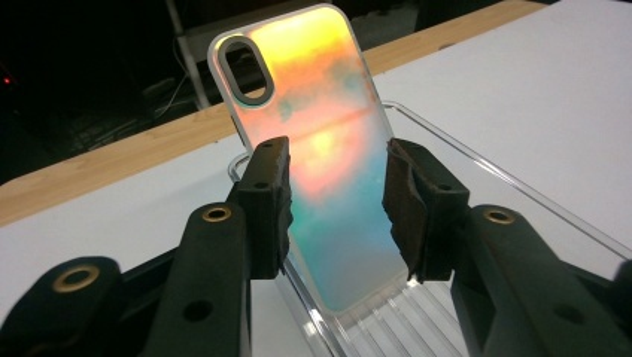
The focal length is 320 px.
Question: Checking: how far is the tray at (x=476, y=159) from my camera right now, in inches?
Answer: 9.9 inches.

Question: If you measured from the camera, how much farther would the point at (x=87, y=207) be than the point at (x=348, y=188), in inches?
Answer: 3.1 inches.

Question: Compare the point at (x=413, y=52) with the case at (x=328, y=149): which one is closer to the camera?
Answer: The case at (x=328, y=149).

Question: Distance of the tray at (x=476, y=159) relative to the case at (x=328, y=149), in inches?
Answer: 5.8 inches.

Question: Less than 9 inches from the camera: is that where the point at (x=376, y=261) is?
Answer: Yes.

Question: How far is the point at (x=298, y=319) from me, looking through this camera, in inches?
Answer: 6.6 inches.

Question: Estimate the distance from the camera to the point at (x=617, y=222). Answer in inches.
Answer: 7.8 inches.

